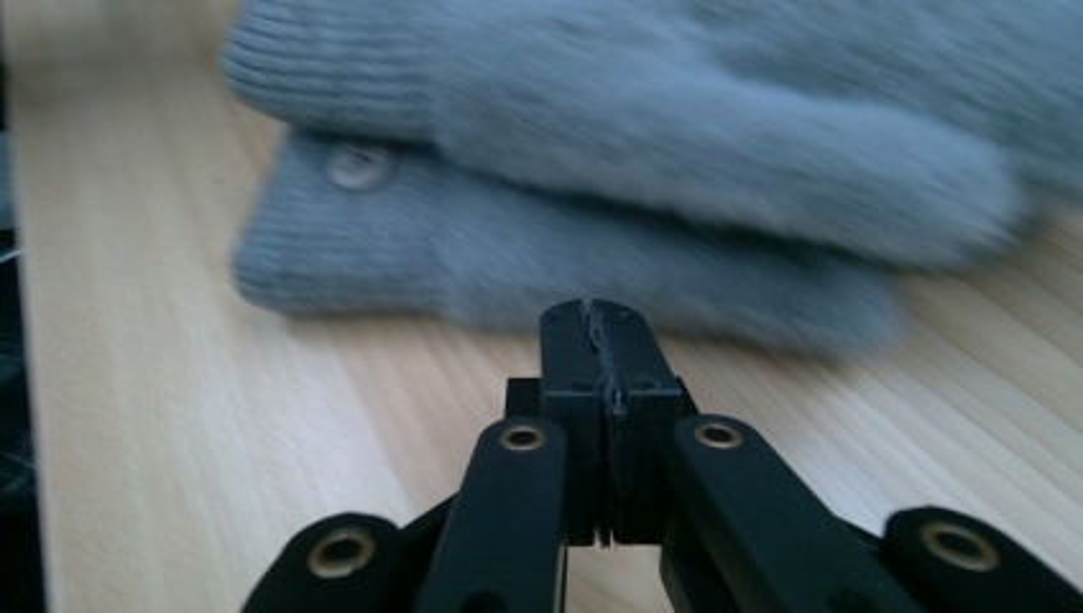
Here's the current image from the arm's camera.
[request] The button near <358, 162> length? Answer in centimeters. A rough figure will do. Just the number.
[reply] 2
